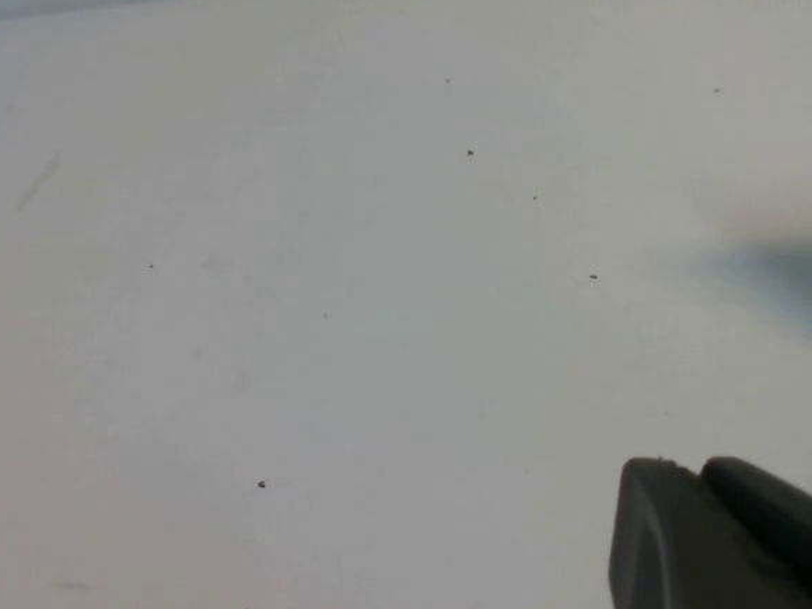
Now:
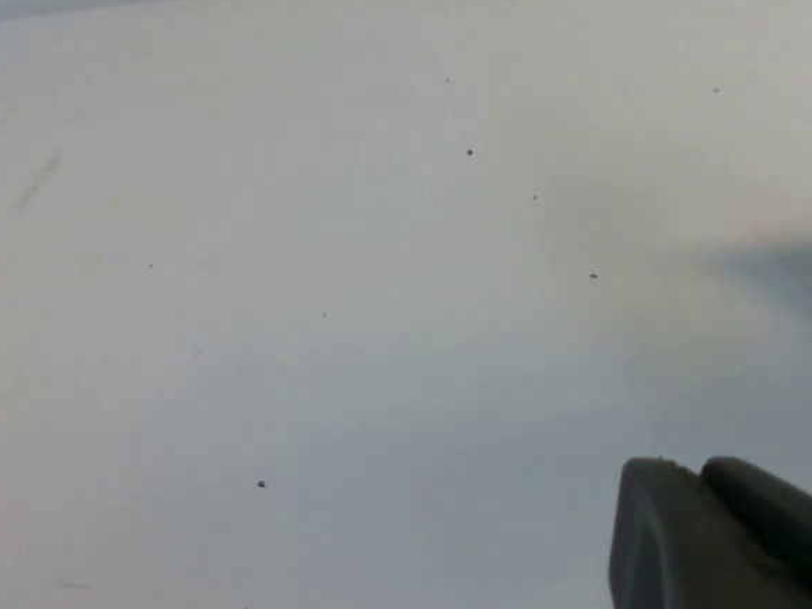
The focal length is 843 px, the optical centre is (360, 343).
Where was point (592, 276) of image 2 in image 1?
[592, 277]
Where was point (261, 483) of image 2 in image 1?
[260, 484]
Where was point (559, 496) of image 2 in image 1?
[558, 498]
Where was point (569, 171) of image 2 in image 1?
[568, 172]
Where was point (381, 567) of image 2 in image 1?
[380, 568]
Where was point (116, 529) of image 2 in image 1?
[117, 530]
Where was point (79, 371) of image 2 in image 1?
[79, 372]
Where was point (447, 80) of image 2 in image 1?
[447, 80]
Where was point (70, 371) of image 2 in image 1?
[71, 372]
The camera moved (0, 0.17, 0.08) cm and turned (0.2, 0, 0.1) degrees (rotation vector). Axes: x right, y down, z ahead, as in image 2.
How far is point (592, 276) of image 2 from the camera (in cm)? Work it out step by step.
In image 1: (592, 277)
Lens distortion: small
With the camera's turn undone = (592, 277) rotated by (-0.2, 0, -0.1) degrees = (592, 280)
Disparity in y = 280 - 276 = 4 px, too small to triangulate
Depth ≈ 32.5 cm
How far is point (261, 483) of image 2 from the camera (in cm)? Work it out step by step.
In image 1: (260, 484)
Lens distortion: small
With the camera's turn undone = (260, 484) rotated by (-0.2, 0, -0.1) degrees = (260, 487)
Disparity in y = 487 - 483 = 4 px, too small to triangulate
Depth ≈ 28.1 cm
